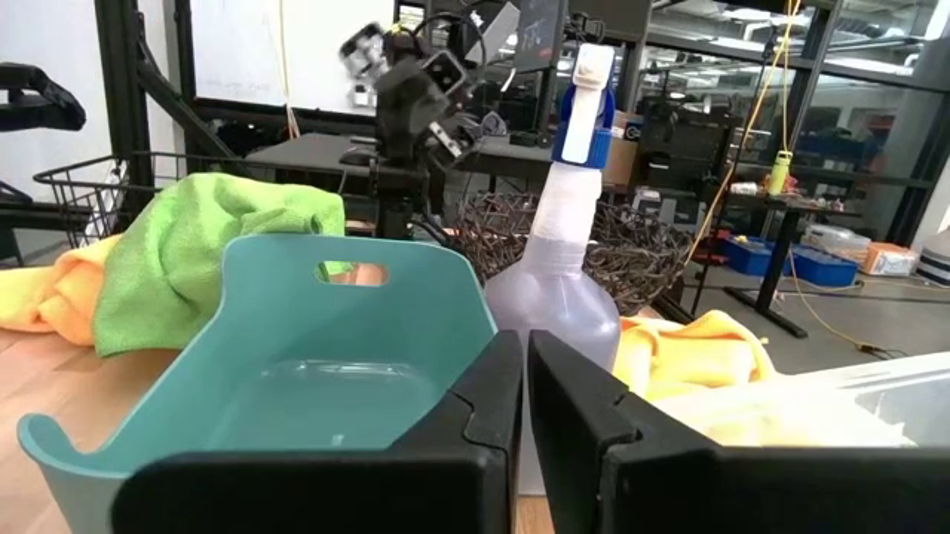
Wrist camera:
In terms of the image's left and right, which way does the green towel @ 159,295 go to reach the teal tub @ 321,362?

Right

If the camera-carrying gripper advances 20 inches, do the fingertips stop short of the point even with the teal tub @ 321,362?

No

